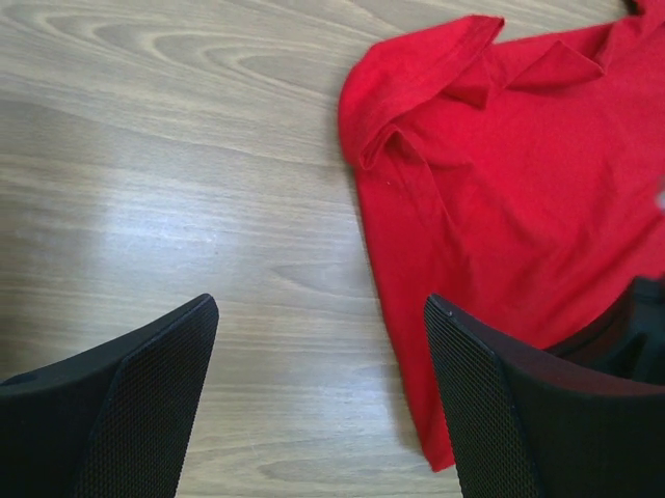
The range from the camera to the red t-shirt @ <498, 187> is 33.3 centimeters.
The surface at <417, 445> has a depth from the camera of 30.4 centimeters.
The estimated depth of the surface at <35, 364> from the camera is 24.4 centimeters.
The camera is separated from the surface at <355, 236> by 30.1 centimeters.
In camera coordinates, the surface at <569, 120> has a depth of 36.0 centimeters.
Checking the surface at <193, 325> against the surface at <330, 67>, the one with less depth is the surface at <193, 325>.
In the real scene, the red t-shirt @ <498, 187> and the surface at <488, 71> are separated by 10.0 centimeters, point to point.
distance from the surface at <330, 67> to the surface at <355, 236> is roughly 12.9 centimeters
